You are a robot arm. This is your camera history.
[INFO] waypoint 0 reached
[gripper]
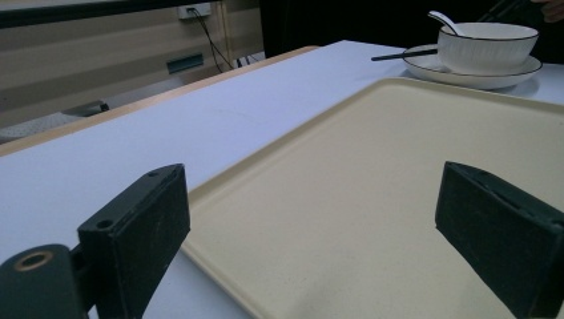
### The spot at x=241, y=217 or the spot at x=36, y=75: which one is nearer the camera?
the spot at x=241, y=217

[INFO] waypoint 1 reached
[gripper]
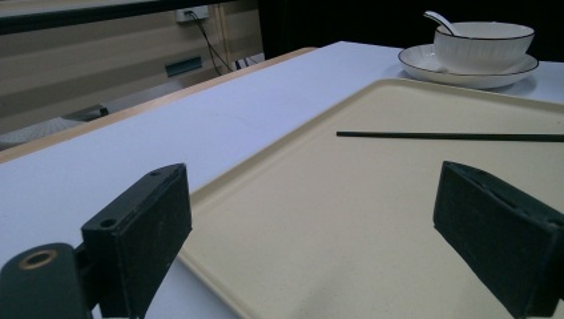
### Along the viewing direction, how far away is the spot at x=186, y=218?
about 9.5 centimetres

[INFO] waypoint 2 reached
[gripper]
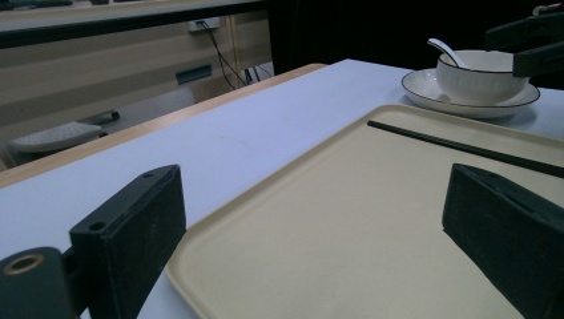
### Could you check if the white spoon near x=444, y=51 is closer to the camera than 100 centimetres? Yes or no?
yes

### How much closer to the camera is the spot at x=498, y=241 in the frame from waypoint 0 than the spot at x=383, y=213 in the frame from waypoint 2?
18.1 centimetres

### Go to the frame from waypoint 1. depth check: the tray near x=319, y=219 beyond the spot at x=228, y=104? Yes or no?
no

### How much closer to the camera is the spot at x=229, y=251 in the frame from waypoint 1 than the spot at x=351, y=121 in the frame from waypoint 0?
14.0 centimetres

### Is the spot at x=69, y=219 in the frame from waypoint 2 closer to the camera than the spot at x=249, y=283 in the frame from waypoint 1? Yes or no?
no

